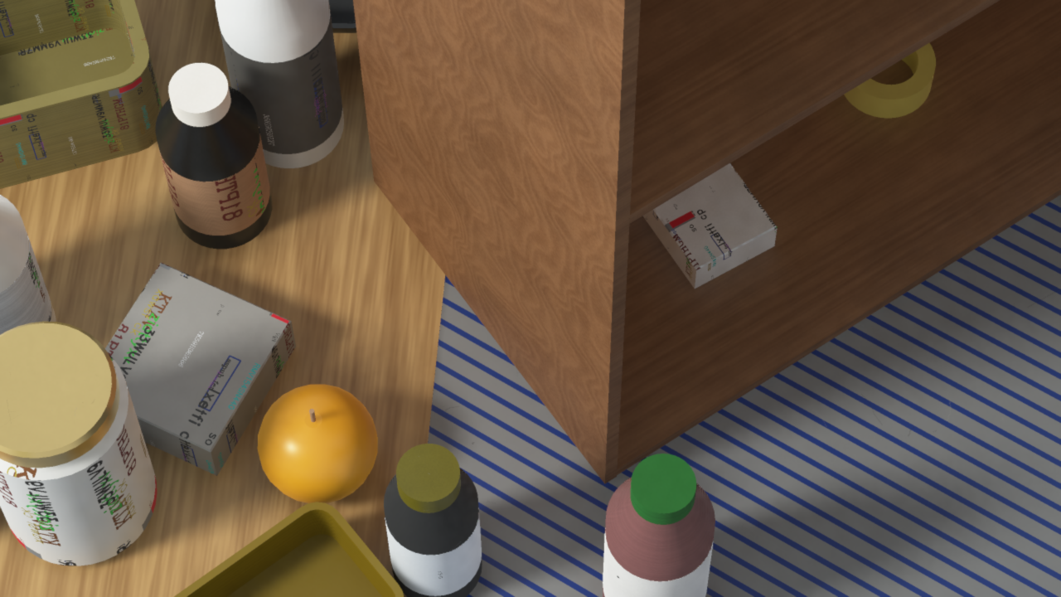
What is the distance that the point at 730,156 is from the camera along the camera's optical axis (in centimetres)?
116.0

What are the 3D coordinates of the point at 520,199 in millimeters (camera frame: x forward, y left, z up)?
(1244, 5, 46)

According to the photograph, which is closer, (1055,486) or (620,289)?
(620,289)

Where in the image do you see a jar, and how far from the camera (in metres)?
[70,447], 1.248 metres

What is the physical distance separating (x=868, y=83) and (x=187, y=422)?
1.350 ft

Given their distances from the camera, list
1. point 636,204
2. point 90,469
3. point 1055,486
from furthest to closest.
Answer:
point 1055,486 → point 90,469 → point 636,204

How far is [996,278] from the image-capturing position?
1.434 meters

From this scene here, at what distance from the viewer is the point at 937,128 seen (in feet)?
4.820

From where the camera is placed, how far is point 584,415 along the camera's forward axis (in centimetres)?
134.3

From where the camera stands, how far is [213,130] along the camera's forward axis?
136.1cm

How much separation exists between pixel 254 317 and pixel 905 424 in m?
0.342

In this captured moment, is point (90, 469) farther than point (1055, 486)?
No

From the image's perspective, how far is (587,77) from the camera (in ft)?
3.528

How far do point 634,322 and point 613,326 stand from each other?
188 millimetres

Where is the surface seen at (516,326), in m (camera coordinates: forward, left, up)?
(1.366, 0.007, -0.014)

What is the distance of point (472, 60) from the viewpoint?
1.197m

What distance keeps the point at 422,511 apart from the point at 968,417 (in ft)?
1.020

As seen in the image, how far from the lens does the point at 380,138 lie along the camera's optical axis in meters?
1.406
